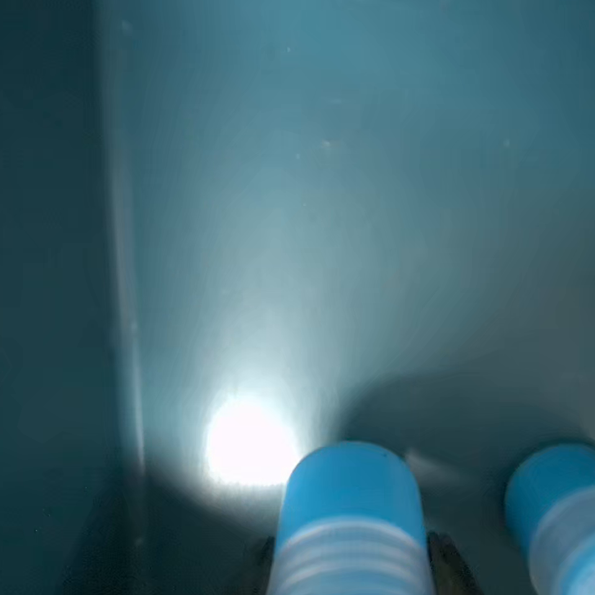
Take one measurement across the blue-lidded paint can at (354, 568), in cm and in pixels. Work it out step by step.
True size ~ 3.0 cm
Opposite edges: (272, 568), (429, 568)
Size in pixels = 429 - 272 = 157 px
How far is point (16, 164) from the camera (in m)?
0.079
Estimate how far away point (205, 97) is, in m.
0.101
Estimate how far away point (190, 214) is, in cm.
10.6
